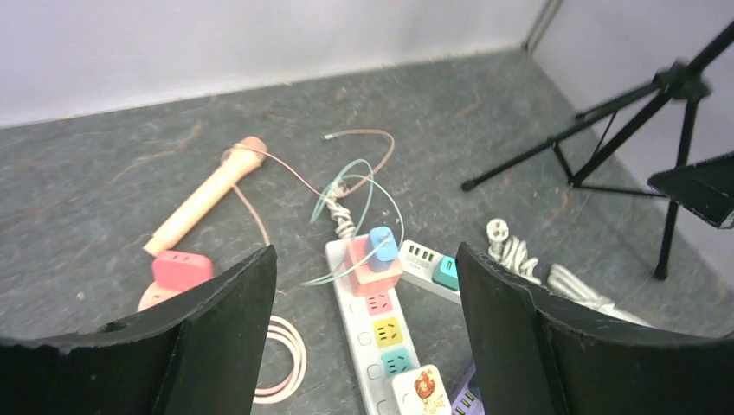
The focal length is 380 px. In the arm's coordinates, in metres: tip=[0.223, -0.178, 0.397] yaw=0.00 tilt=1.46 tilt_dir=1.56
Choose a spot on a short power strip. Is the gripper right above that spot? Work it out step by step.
Short power strip: at (424, 258)
Going straight down, the gripper lands at: (327, 388)
Error right in the image ~ 0.129 m
Error up in the image ~ 0.172 m
Image right, in the arm's axes = (cos(yaw), sin(yaw)) = (cos(0.00), sin(0.00)) = (1.000, 0.000)
Image up, in the arm's axes = (-sin(yaw), cos(yaw)) = (0.000, 1.000)
Move = error right * image right + error up * image up = 0.129 * (1.000, 0.000) + 0.172 * (0.000, 1.000) = (0.129, 0.172) m
Goal = tip + move = (0.223, -0.178) + (0.129, 0.172) = (0.352, -0.006) m
Distance to move = sqrt(0.129**2 + 0.172**2) = 0.215 m
Lined up (within 0.02 m)? 0.215 >= 0.02, so no
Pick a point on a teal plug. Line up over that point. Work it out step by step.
Teal plug: at (446, 271)
Going straight down, the gripper lands at: (327, 388)
Error right in the image ~ 0.145 m
Error up in the image ~ 0.134 m
Image right, in the arm's axes = (cos(yaw), sin(yaw)) = (cos(0.00), sin(0.00)) = (1.000, 0.000)
Image up, in the arm's axes = (-sin(yaw), cos(yaw)) = (0.000, 1.000)
Move = error right * image right + error up * image up = 0.145 * (1.000, 0.000) + 0.134 * (0.000, 1.000) = (0.145, 0.134) m
Goal = tip + move = (0.223, -0.178) + (0.145, 0.134) = (0.368, -0.044) m
Distance to move = sqrt(0.145**2 + 0.134**2) = 0.197 m
Lined up to begin with (within 0.02 m)? 0.197 >= 0.02, so no
